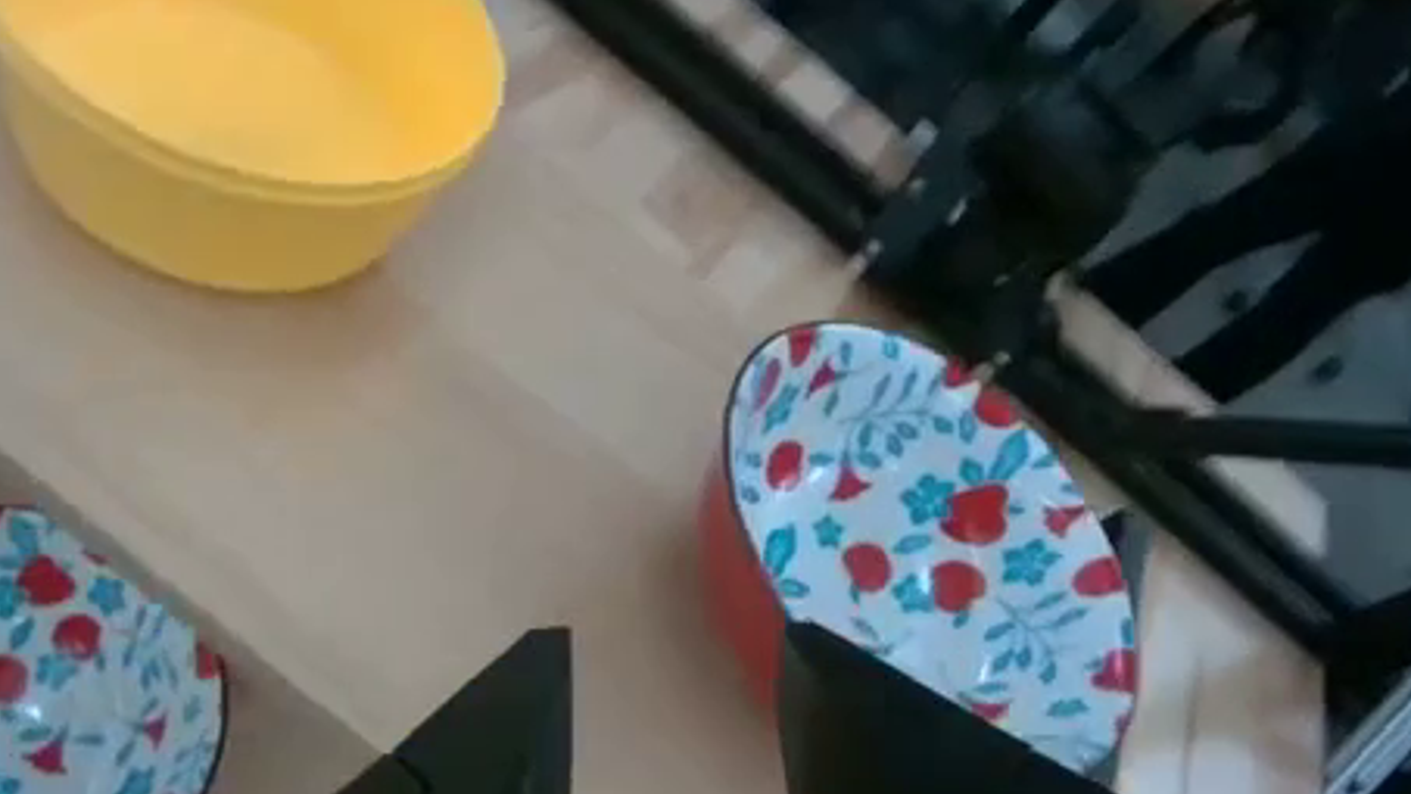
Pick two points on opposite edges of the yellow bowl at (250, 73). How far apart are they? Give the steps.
Physical span: about 10.4 cm
Opposite edges: (4, 110), (496, 110)
Span in pixels = 496 - 4 = 492 px
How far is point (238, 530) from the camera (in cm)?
21.5
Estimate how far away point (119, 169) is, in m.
0.199
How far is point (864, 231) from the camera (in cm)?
65.4
